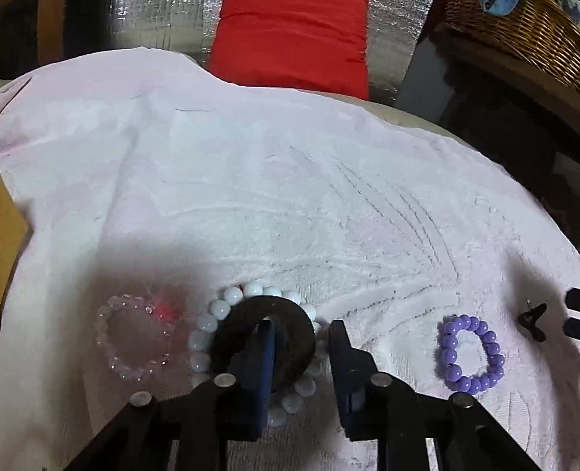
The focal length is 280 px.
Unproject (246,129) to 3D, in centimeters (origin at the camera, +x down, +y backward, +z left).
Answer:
(-11.6, -28.0, 4.7)

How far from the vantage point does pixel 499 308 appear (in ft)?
0.54

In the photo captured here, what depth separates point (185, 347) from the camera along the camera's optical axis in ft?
0.38

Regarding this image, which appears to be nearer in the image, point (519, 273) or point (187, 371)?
point (187, 371)

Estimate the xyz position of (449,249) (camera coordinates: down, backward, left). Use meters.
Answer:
(0.009, -0.195, -0.128)

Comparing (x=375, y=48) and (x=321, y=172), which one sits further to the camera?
(x=375, y=48)

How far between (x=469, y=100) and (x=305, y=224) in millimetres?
973

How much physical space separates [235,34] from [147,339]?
0.68 metres

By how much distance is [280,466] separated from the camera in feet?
0.28

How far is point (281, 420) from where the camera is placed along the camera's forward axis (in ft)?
0.32

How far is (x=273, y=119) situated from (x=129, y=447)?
1.079 ft

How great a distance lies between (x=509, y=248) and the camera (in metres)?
0.22

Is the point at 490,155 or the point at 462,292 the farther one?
the point at 490,155

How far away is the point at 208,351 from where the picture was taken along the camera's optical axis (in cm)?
11.4

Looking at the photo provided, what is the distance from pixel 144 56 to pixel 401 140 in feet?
1.47

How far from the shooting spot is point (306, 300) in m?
0.14

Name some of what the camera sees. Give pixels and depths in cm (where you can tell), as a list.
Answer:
- purple bead bracelet [471,361]
- wicker basket [522,32]
- white bead bracelet [214,311]
- clear pink bead bracelet [133,338]
- red cushion [290,34]: 53.8 cm
- hair tie [531,316]

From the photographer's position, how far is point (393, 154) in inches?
11.65
